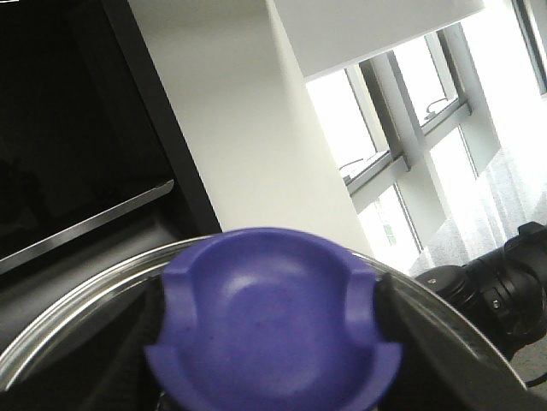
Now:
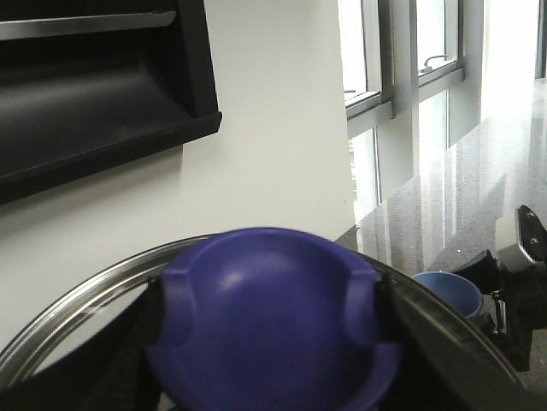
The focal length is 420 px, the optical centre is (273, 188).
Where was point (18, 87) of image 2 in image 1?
[66, 275]
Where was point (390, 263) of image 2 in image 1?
hidden
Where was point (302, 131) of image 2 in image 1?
[309, 226]
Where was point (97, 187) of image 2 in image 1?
hidden
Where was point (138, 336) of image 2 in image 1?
on the gripper
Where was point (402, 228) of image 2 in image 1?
hidden
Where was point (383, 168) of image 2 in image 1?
[415, 218]
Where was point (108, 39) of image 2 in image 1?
[127, 213]
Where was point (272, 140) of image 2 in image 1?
hidden
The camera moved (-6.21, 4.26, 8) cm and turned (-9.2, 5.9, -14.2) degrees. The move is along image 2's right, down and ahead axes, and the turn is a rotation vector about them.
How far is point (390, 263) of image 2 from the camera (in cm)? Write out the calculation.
Match in image 1: hidden, so can't triangulate
Depth ≈ 72.6 cm
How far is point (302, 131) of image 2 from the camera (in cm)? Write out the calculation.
Match in image 1: (309, 226)
Lens distortion: small
Without the rotation = (309, 226) rotated by (9.2, -5.9, 14.2) degrees = (264, 161)
Disparity in x = 264 − 302 = -38 px
Pixels from centre = 264 − 273 = -9 px
Depth = (focal length × move right − pixels from centre × move ahead) ÷ disparity = (420 × (-6.21) − (-9) × 8) ÷ (-38) = (-2608.2 − (-72)) ÷ (-38) = -2536.2 ÷ (-38) = 66.7 cm
